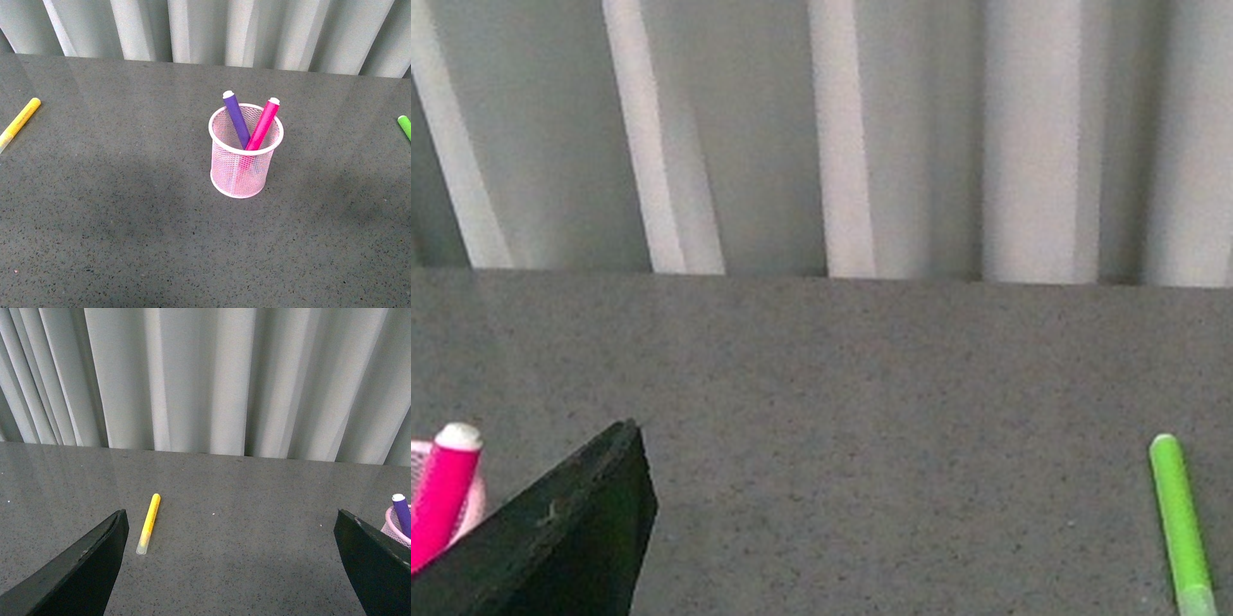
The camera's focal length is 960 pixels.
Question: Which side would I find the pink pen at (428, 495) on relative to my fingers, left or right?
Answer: Measured against the claw, the pink pen at (428, 495) lies left.

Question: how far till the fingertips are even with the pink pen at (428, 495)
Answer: Measured along the approach axis, the fingertips are short of the pink pen at (428, 495) by 15.9 cm.

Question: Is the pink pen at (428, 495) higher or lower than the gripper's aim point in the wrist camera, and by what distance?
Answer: The gripper-frame vertical offset from the gripper line to the pink pen at (428, 495) comes out to 16.7 cm down.

